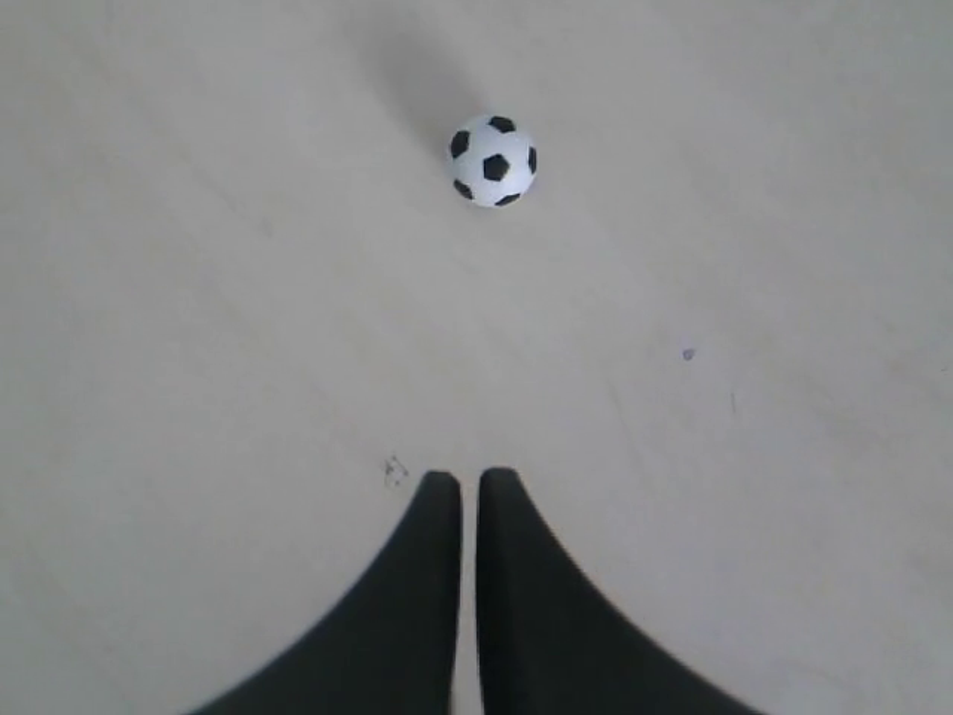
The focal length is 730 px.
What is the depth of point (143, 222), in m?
0.319
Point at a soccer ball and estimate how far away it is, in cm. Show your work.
Position in the image: (492, 155)
Edge pixels: (492, 115), (492, 206)
Size in pixels = 206 − 115 = 91 px
True size ≈ 3.3 cm
Depth = focal length × true size ÷ size in pixels = 730 × 3.3 ÷ 91 = 26.5 cm
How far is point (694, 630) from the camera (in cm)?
27.6
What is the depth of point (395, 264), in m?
0.305
